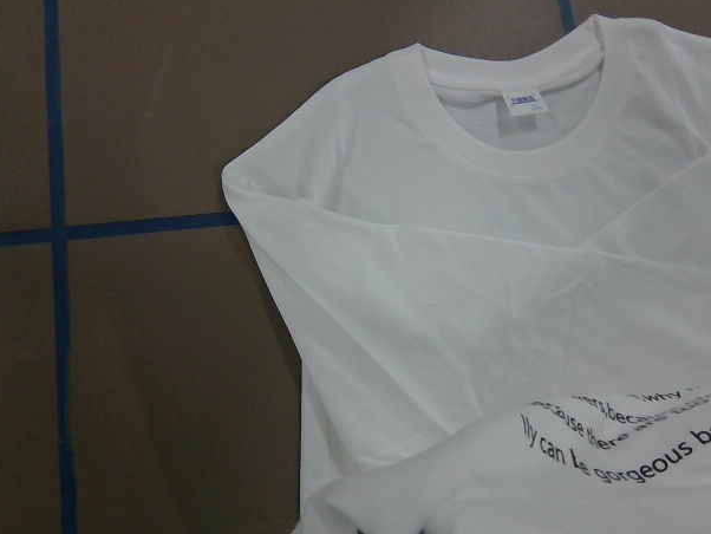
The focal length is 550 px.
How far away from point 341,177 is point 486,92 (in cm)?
13.2

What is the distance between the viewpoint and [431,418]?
37.8 centimetres

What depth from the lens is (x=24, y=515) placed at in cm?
34.8

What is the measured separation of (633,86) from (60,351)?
0.468 m

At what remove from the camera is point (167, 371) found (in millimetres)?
370

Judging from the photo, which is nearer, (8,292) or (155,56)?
(8,292)

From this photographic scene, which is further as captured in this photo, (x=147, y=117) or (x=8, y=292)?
(x=147, y=117)

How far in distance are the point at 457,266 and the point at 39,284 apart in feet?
0.950

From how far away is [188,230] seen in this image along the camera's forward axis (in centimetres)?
38.6

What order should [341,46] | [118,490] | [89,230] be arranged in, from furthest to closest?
[341,46], [89,230], [118,490]

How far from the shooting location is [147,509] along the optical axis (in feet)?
1.164

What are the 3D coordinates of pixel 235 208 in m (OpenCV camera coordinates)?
(-0.085, -0.041, 0.388)

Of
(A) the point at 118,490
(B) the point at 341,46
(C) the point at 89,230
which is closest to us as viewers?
(A) the point at 118,490

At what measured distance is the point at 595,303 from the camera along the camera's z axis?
0.404 m

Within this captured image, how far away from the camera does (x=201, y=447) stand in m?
0.364

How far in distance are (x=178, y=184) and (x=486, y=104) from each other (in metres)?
0.238

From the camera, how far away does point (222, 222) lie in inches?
15.34

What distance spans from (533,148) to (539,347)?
151 millimetres

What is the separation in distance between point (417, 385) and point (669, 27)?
35.8 cm

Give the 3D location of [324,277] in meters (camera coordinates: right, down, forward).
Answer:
(-0.022, 0.007, 0.387)

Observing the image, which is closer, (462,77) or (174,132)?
(174,132)

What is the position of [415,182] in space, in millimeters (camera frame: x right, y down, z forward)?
(44, -63, 406)

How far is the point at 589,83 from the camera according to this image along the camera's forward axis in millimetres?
434
